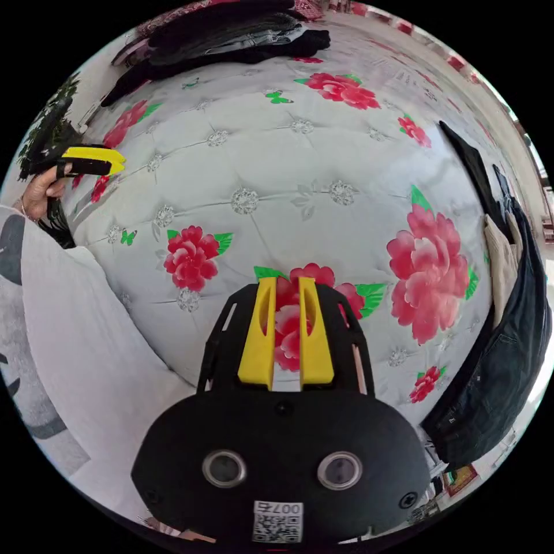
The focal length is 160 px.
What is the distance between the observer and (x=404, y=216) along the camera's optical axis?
0.243 metres

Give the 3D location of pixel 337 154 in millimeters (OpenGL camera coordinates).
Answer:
(117, 249, -239)

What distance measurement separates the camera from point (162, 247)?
0.849ft

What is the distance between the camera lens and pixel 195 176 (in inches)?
9.77

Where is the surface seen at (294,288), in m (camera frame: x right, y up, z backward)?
(0.029, -0.006, -0.259)

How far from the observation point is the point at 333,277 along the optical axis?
25.5 cm

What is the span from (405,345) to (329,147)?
42.8cm

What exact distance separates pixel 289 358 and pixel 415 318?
0.268 m

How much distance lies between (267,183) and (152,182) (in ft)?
0.848

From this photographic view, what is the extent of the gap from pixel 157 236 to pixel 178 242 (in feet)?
0.182

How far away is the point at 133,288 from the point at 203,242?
195mm

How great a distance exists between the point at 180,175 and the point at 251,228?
19.7 cm

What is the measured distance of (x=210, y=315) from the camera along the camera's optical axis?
266mm

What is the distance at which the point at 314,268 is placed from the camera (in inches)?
10.03

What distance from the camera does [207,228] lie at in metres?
0.255

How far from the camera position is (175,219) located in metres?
0.255

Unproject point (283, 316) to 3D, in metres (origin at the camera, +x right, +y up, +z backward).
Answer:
(0.012, -0.052, -0.262)

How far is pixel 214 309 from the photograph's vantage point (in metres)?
0.265
